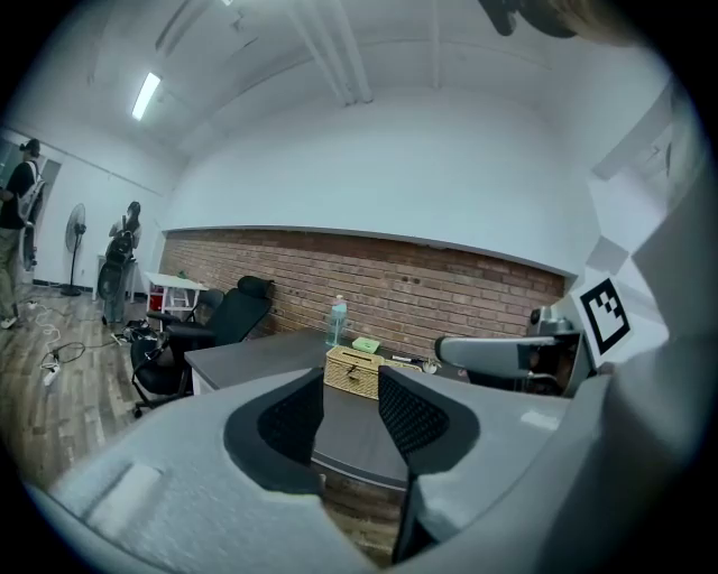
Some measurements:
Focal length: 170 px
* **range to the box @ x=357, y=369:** 47.2 centimeters
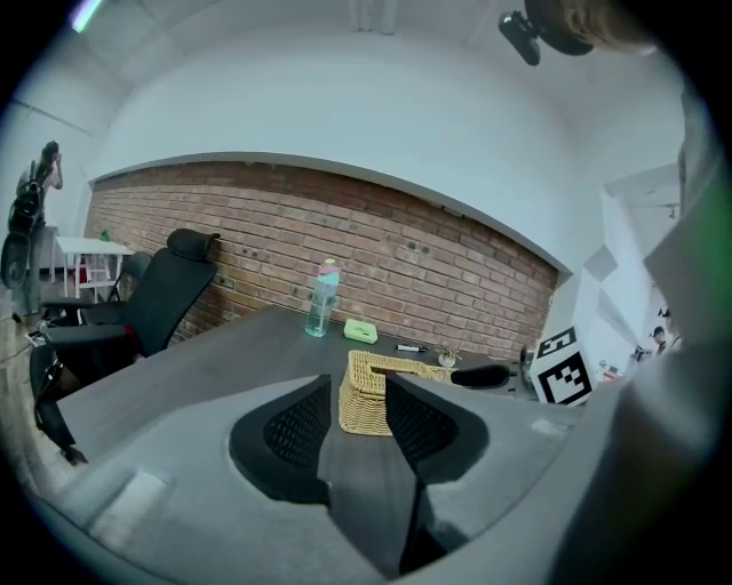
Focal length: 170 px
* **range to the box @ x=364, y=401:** 23.6 centimeters
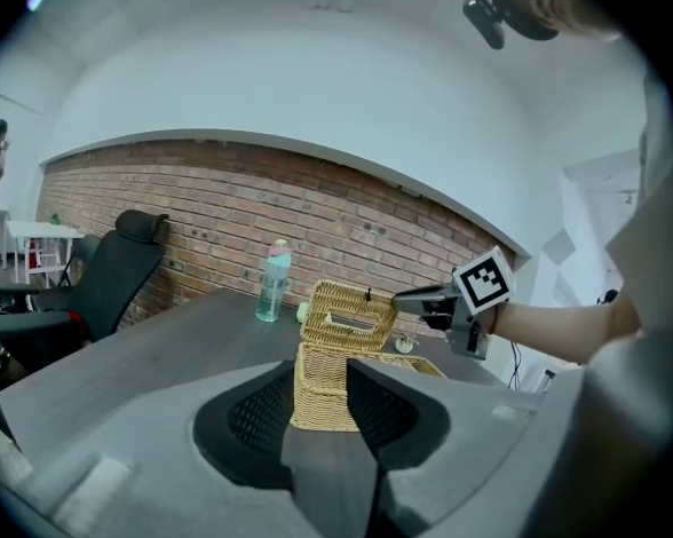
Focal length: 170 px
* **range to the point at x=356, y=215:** 77.5 centimeters
